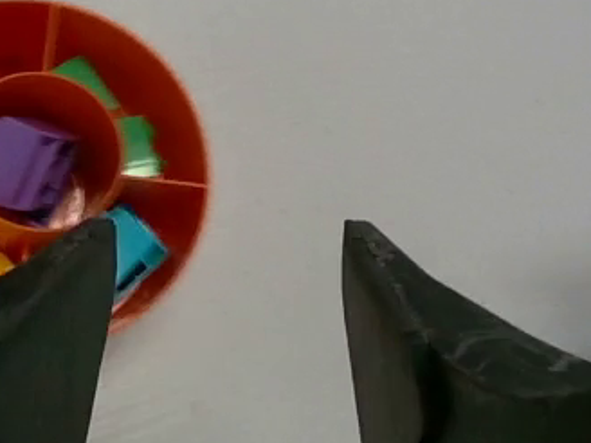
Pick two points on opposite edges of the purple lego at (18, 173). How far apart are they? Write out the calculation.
True size ≈ 3.4 cm
Opposite edges: (7, 207), (36, 121)
Size in pixels = sqrt((36 - 7)^2 + (207 - 121)^2) = 91 px
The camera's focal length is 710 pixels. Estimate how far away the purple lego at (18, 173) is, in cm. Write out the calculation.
Distance from the camera = focal length * true size / size in pixels = 710 * 3.4 / 91 = 26.5 cm
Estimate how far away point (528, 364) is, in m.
0.073
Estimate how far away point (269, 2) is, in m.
0.462
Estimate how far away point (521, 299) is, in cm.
47.2
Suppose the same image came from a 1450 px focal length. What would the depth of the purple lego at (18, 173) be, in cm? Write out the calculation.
Distance from the camera = focal length * true size / size in pixels = 1450 * 3.4 / 91 = 54.2 cm
